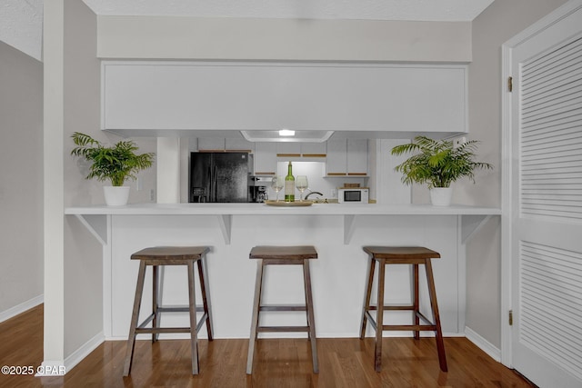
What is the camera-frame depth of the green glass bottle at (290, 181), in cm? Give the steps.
Edge pixels: (289, 161), (289, 202)
Physical size parallel to the image plane ≈ 30.7 cm
Size in pixels = 202 − 161 = 41 px
Focal length ≈ 340 px
Depth = focal length × physical size / size in pixels = 340 × 30.7 / 41 = 254.6 cm
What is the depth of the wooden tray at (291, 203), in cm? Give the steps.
Edge pixels: (265, 203), (312, 203)
Physical size parallel to the image plane ≈ 32.3 cm
Size in pixels = 312 − 265 = 47 px
Depth = focal length × physical size / size in pixels = 340 × 32.3 / 47 = 233.7 cm
